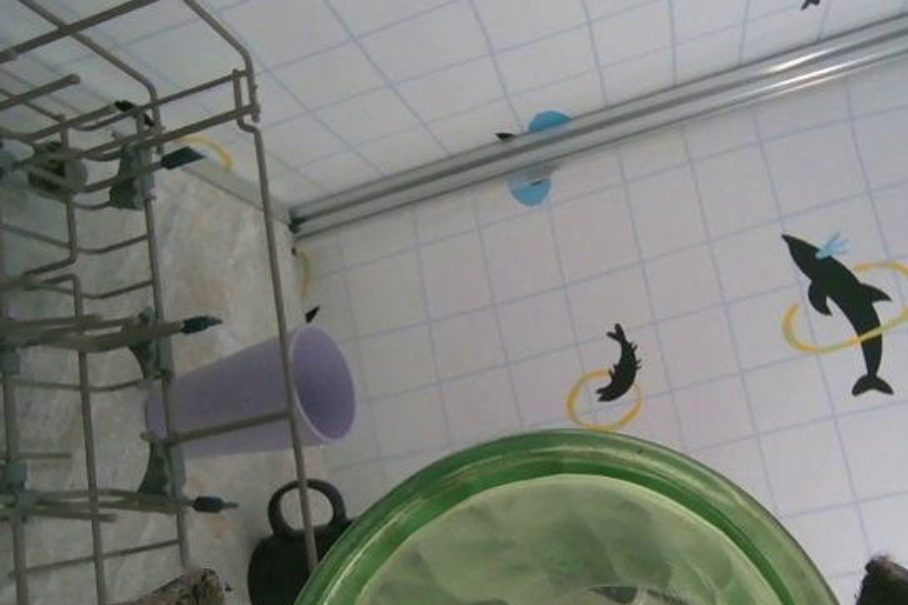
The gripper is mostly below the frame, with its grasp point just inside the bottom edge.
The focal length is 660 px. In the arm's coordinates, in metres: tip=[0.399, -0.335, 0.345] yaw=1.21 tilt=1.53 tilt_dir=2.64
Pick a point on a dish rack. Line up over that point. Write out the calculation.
Dish rack: at (117, 140)
Where the gripper would land: left of the image
Gap right in the image ≈ -0.048 m (measured in the arm's xy plane; from this camera angle, the point appears right of the landing spot)
Gap up in the image ≈ 0.326 m
Image right, in the arm's axes = (cos(yaw), sin(yaw)) = (cos(1.21), sin(1.21)) = (0.353, 0.936)
Image up, in the arm's axes = (-sin(yaw), cos(yaw)) = (-0.936, 0.353)
Move = gap right * image right + gap up * image up = -0.048 * (0.353, 0.936) + 0.326 * (-0.936, 0.353) = (-0.322, 0.070) m
Goal = tip + move = (0.399, -0.335) + (-0.322, 0.070) = (0.077, -0.265) m
Length of the move = sqrt((-0.322)^2 + 0.070^2) = 0.330 m
Lined up to begin with (within 0.02 m)? 0.330 >= 0.02, so no
